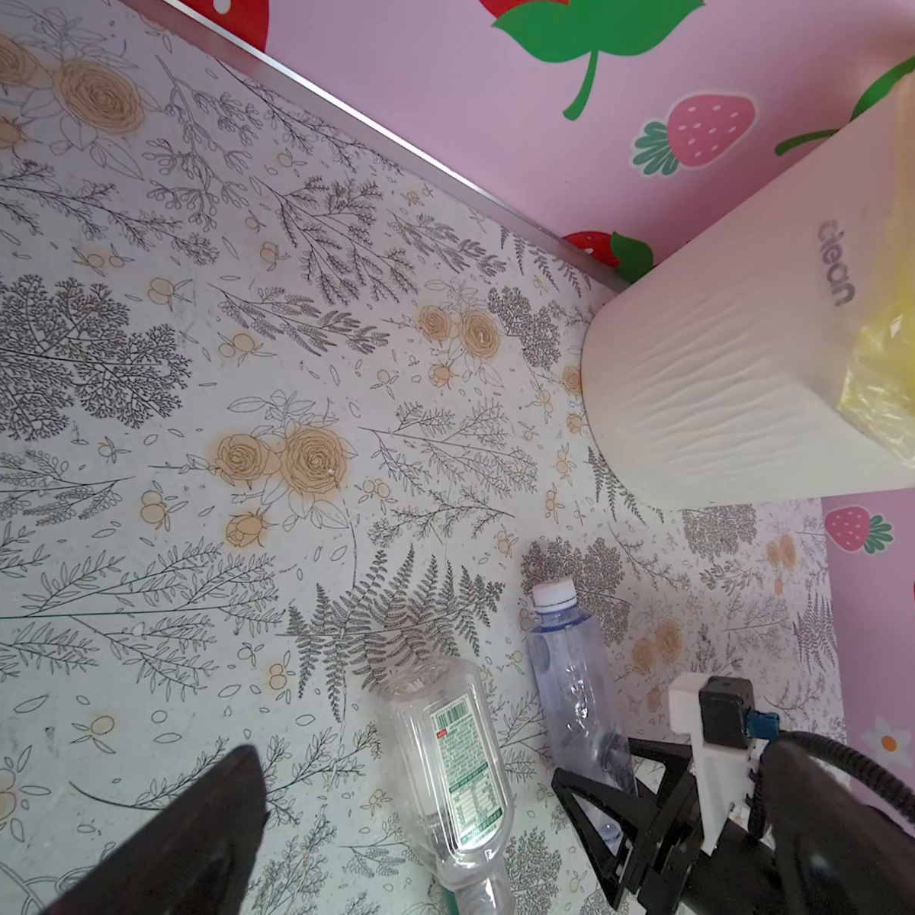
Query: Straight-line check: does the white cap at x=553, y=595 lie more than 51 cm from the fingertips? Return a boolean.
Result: false
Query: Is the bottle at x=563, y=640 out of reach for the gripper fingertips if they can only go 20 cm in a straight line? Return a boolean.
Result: true
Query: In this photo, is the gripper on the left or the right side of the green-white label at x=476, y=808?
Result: right
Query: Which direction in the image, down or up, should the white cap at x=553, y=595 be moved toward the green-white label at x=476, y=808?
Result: down
